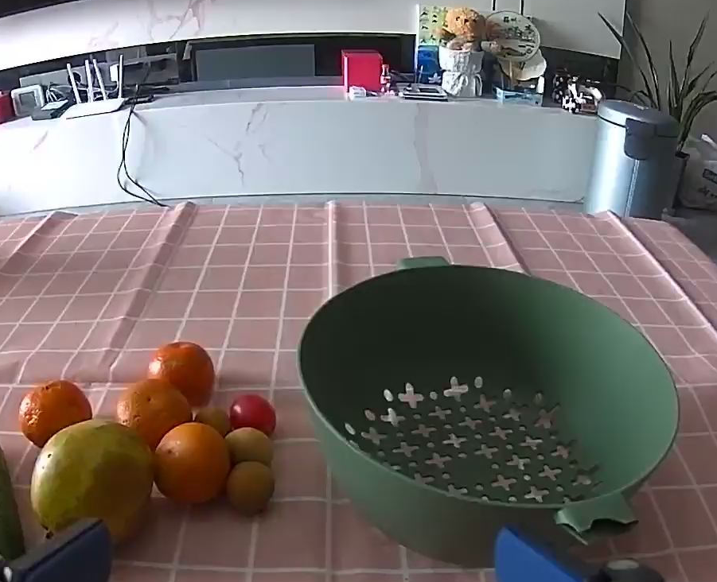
Operator: Depth difference? pixel (630, 90) vs. pixel (468, 580). Give it in mm. Format: JSON
Robot: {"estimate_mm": 1623}
Operator: Between pixel (630, 90) and pixel (255, 218), how far is it? Give it in mm. Format: JSON
Robot: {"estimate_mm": 1773}
Operator: Which sits in front relative to the camera, pixel (532, 426) or pixel (255, 218)? Format: JSON
Robot: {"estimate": "pixel (532, 426)"}
Operator: I need to know which is nearer the camera, pixel (354, 322) or pixel (195, 148). Format: JSON
Robot: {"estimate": "pixel (354, 322)"}
